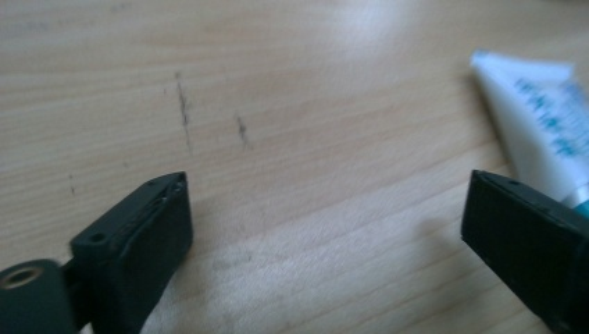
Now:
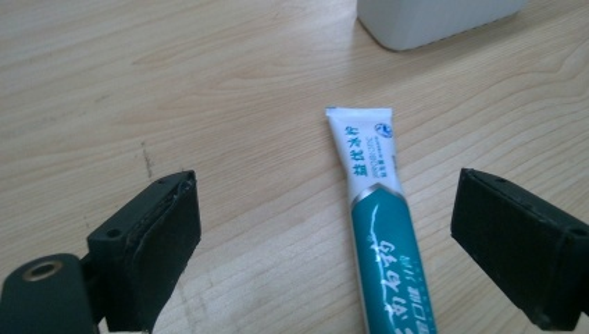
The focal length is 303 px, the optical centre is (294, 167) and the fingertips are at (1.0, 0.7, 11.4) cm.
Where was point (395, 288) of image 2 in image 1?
out of view
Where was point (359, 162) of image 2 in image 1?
[562, 134]
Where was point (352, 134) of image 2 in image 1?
[531, 91]
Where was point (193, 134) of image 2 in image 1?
[257, 71]
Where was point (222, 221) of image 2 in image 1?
[306, 209]
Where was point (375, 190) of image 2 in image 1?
out of view
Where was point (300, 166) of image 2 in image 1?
[431, 136]
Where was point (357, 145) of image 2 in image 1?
[548, 108]
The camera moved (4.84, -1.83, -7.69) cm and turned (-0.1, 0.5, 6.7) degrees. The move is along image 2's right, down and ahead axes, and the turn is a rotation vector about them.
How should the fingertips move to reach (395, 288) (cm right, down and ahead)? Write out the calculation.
Match in image 1: out of view, so can't triangulate
Estimated depth ≈ 14.2 cm
Right of the camera = (x - centre x) · depth / focal length = (395 - 294) · 14.2 / 303 = 4.7 cm
Down from the camera = (y - centre y) · depth / focal length = (288 - 167) · 14.2 / 303 = 5.7 cm
Offset = (right, down, depth) - fingertips = (4.7, 5.7, 14.2) - (1.0, 0.7, 11.4) = (3.7, 5.0, 2.8) cm
Between the fingers? no
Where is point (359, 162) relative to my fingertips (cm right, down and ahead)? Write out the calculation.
Match in image 1: (562, 134)
Lens distortion: small
With the camera's turn undone = (562, 134) rotated by (0.1, -0.5, -6.7) degrees = (552, 103)
Shift in x = 552 - 359 = 193 px
Pixels from centre = 552 - 294 = 258 px
Depth = (focal length · move right - pixels from centre · move ahead) / shift = (303 · 4.84 - 258 · (-7.69)) / 193 = (1466.52 - (-1984.02)) / 193 = 3450.54 / 193 = 17.9 cm
Right of the camera = (x - centre x) · depth / focal length = (359 - 294) · 17.9 / 303 = 3.8 cm
Down from the camera = (y - centre y) · depth / focal length = (162 - 167) · 17.9 / 303 = -0.3 cm
Offset = (right, down, depth) - fingertips = (3.8, -0.3, 17.9) - (1.0, 0.7, 11.4) = (2.8, -1.0, 6.5) cm
Between the fingers? no
